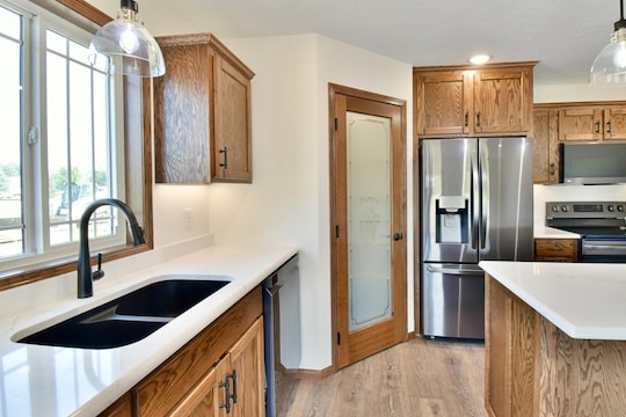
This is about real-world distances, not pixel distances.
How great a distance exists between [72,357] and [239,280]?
26.8 inches

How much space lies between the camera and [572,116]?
3.01 meters

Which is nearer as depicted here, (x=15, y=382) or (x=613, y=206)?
(x=15, y=382)

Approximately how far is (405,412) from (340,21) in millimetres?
2421

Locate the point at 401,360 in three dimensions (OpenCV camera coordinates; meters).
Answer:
(0.68, 1.15, 2.60)

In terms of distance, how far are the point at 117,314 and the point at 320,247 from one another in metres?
1.29

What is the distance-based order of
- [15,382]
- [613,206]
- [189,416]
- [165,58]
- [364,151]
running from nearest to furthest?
[15,382], [189,416], [165,58], [364,151], [613,206]

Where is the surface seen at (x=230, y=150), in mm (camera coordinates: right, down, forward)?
(-483, -348, 2021)

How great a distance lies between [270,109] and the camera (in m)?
2.39

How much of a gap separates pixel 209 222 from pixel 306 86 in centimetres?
119

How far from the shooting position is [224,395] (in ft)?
4.21

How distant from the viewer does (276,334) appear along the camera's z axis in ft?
6.74

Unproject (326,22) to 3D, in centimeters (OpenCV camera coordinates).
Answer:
(9, -120, 213)

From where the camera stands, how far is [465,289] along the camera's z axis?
2.78 metres

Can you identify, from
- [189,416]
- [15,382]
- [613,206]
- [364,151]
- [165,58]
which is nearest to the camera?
[15,382]

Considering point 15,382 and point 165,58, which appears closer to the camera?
point 15,382

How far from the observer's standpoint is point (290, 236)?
241 cm

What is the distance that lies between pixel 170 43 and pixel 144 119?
1.38 ft

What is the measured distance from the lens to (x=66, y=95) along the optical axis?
1.49 m

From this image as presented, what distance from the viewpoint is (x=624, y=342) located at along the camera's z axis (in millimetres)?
1091

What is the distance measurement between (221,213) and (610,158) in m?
3.43

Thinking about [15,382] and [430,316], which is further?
[430,316]

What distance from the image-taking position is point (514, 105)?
2747mm
